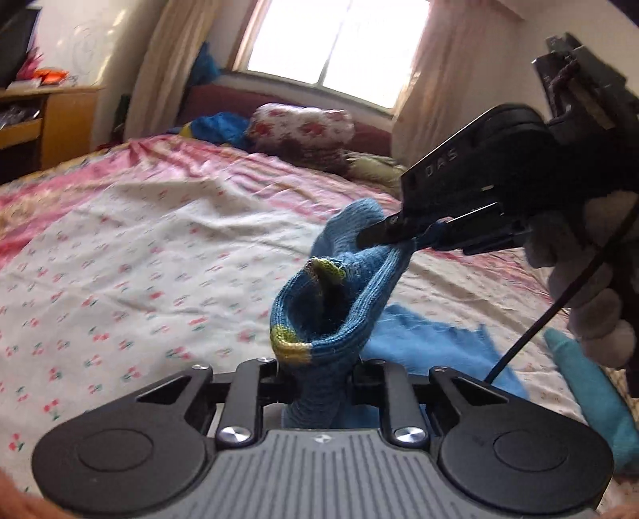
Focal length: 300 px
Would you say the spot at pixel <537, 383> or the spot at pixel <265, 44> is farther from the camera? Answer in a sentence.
Between the spot at pixel <537, 383> and the spot at pixel <265, 44>, the more distant from the lens is the spot at pixel <265, 44>.
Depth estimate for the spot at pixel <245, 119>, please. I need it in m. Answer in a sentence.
Relative to the camera, the spot at pixel <245, 119> sits at a depth of 1.722 m.
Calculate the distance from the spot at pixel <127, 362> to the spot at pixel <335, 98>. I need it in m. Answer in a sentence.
Between the spot at pixel <127, 362> and the spot at pixel <335, 98>, the distance is 2.380 m.
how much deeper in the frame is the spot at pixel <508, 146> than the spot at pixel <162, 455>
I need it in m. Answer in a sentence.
The difference in camera distance, the spot at pixel <508, 146> minus the spot at pixel <162, 455>, is 0.048 m.
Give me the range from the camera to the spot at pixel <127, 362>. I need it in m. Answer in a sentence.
As far as I can tell, the spot at pixel <127, 362> is 0.183 m from the camera.
